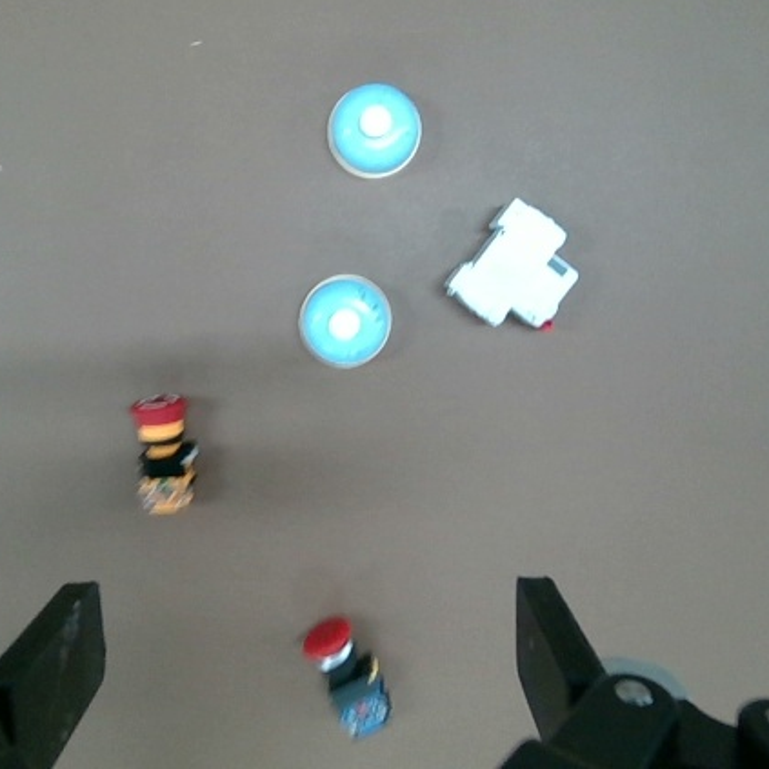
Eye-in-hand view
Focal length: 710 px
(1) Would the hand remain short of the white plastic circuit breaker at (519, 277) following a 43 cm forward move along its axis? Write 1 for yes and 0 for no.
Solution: 0
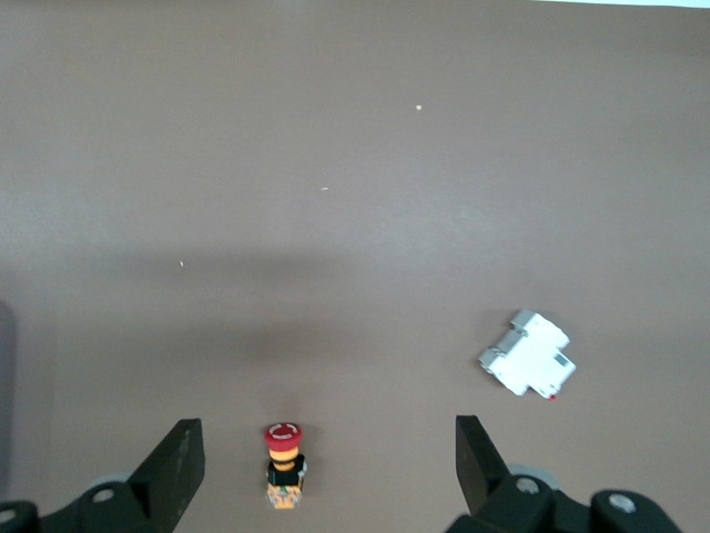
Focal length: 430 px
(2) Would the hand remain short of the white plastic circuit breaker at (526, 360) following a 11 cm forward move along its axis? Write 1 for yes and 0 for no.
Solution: 1
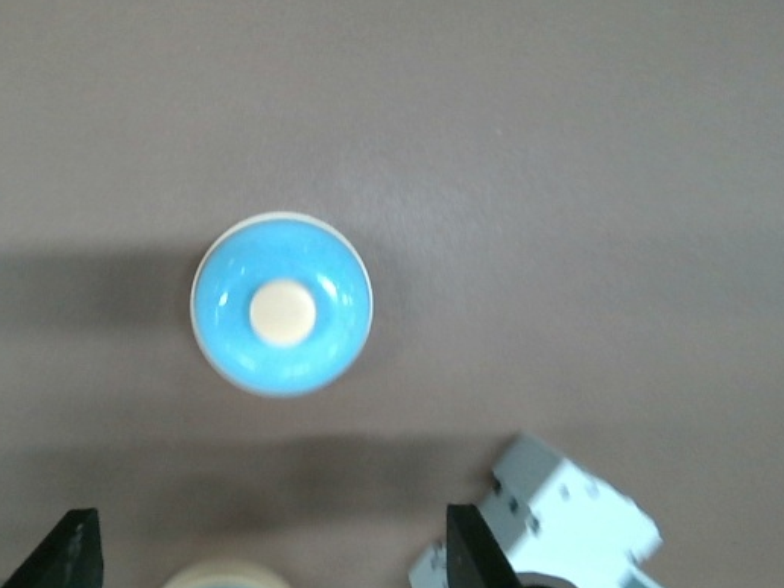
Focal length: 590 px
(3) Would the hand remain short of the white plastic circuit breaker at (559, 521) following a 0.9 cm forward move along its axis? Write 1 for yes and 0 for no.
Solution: 1
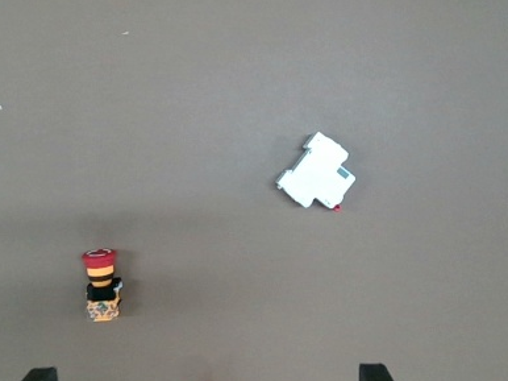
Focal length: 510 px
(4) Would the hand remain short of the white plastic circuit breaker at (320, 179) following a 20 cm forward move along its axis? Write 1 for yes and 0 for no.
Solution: 1
